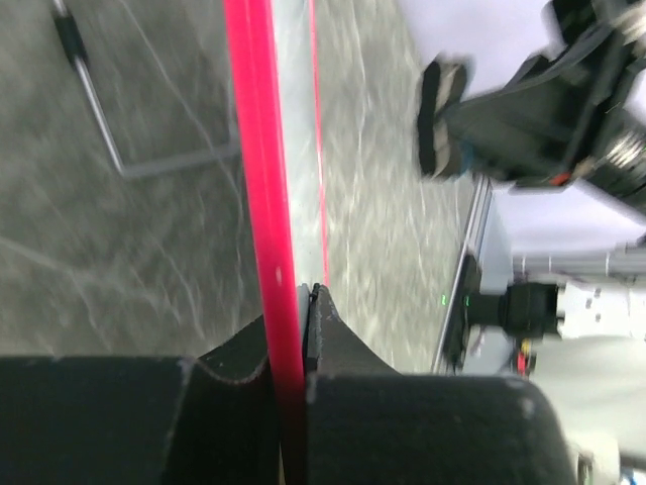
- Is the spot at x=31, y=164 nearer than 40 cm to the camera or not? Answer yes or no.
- yes
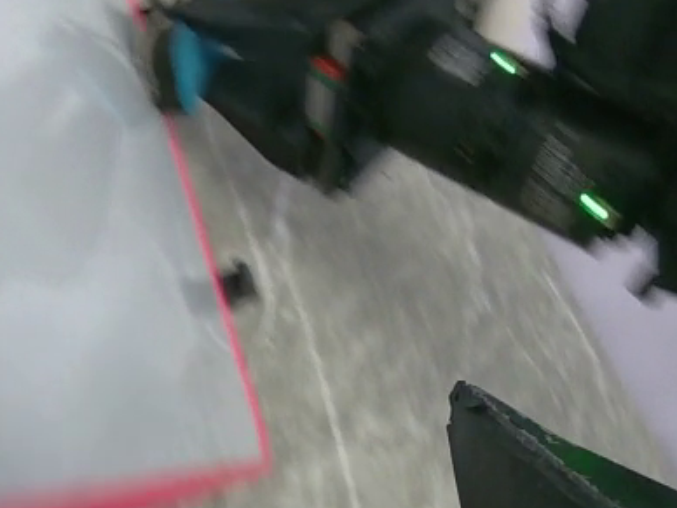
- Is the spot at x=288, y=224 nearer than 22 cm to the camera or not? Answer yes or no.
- no
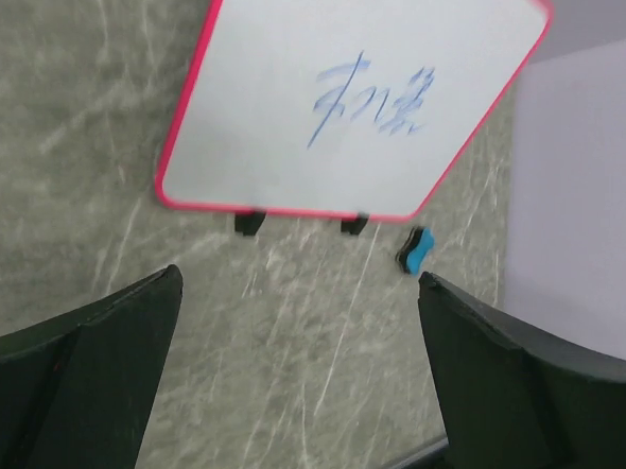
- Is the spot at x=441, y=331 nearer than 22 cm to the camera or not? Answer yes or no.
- yes
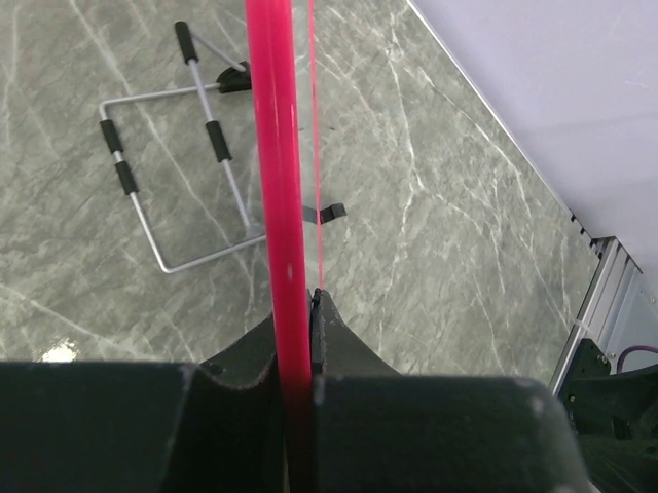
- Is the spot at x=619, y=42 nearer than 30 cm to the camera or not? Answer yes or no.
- no
